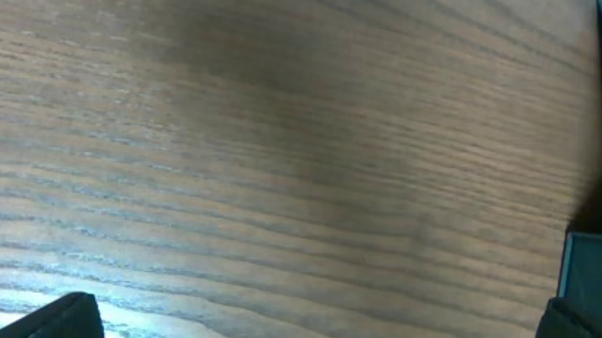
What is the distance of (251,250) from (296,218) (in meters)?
0.030

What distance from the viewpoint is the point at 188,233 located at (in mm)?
251

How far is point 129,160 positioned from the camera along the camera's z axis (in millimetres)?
244

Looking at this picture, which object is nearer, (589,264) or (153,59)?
(153,59)

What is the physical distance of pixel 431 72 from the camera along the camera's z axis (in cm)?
28.8

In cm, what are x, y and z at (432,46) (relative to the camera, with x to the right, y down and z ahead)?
(8.2, -7.6, 28.9)

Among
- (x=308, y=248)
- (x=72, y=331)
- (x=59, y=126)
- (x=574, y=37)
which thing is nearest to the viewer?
(x=72, y=331)

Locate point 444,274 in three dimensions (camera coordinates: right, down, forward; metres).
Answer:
(0.088, 0.064, 0.290)

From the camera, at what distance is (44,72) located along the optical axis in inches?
9.21

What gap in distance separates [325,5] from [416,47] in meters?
0.062

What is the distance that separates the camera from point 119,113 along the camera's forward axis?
0.243 meters

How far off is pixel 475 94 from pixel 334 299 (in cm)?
15.4

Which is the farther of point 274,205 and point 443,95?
point 443,95

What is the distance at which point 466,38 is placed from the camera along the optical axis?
0.295 meters

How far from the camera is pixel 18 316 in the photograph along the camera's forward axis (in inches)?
9.09

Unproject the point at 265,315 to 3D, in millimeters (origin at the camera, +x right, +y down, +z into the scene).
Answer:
(-19, 79, 262)

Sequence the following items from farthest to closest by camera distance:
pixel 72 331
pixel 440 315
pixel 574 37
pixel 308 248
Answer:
pixel 574 37, pixel 440 315, pixel 308 248, pixel 72 331

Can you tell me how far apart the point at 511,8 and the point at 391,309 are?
8.20 inches

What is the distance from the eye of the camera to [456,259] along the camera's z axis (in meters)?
0.292

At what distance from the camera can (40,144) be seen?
9.19 inches

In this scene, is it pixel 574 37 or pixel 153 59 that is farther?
pixel 574 37

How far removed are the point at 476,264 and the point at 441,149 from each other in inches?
2.96

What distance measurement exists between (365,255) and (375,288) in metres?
0.021
